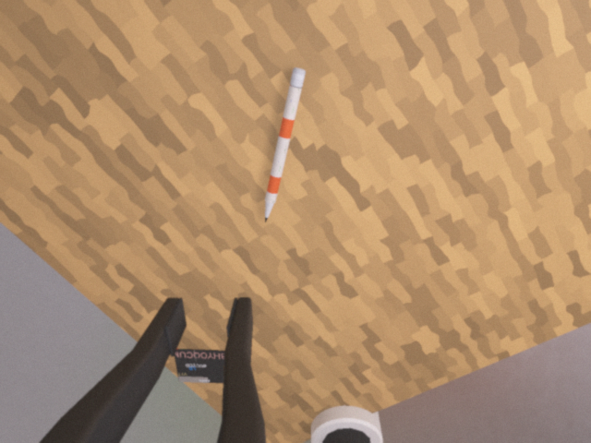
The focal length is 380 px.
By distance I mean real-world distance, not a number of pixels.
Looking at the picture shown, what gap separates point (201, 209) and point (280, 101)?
0.415 ft

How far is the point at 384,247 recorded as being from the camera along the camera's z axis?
37.6 centimetres

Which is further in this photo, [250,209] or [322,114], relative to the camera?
[250,209]

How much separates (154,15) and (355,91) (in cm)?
16.6

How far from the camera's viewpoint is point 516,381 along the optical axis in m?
1.380

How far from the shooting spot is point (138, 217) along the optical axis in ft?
1.220

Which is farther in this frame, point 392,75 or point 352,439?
point 352,439

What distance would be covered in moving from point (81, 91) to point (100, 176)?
7.5cm

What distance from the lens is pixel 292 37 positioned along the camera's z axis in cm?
29.7

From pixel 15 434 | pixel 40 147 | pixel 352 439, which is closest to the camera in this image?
pixel 40 147

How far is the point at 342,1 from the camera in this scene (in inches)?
11.20

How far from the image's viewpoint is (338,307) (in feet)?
1.350

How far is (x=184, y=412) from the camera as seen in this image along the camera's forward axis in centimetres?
152.4

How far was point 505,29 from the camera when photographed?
28.9cm

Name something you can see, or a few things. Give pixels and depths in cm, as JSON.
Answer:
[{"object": "pen", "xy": [283, 137], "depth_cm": 32.2}, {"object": "card", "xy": [199, 365], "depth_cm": 45.7}]

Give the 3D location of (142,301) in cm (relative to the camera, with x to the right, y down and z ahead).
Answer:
(-16.6, 8.7, 41.8)

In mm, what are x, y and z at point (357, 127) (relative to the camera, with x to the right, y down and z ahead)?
(53, -79, 325)

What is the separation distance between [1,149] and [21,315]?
126.1cm
